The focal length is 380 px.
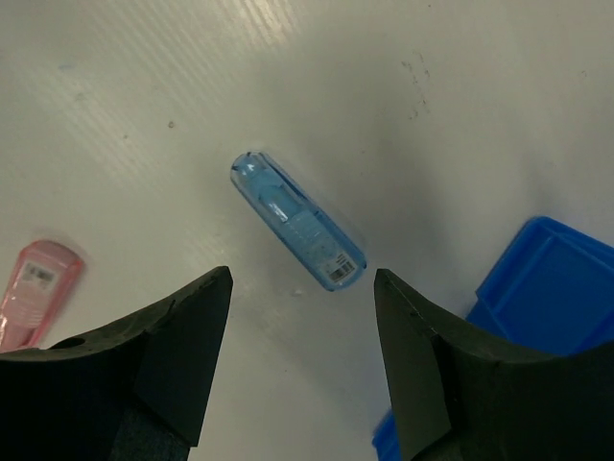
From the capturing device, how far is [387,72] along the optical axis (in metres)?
0.17

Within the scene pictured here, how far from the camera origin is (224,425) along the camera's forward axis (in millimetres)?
254

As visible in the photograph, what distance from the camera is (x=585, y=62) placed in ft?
0.55

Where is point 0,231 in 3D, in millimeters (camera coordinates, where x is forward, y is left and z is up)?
(190, 161, -2)

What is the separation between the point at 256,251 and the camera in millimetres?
200

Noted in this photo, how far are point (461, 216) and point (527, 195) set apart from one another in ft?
0.11

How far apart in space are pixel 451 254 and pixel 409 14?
0.394 ft

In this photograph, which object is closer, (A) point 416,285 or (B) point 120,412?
(B) point 120,412

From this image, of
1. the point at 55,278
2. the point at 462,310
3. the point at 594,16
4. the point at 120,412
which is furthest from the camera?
the point at 462,310

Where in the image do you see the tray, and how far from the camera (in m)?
[547,288], 0.183 m

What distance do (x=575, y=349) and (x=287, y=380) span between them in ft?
0.52

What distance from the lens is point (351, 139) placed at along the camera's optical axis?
17.9 cm

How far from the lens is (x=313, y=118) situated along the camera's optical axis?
0.17m

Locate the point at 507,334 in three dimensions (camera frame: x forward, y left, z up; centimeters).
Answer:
(19.3, -10.0, -5.5)

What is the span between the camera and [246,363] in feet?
0.76

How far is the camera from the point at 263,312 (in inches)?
8.53

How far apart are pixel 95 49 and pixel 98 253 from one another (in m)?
0.10

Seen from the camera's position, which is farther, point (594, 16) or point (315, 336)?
point (315, 336)
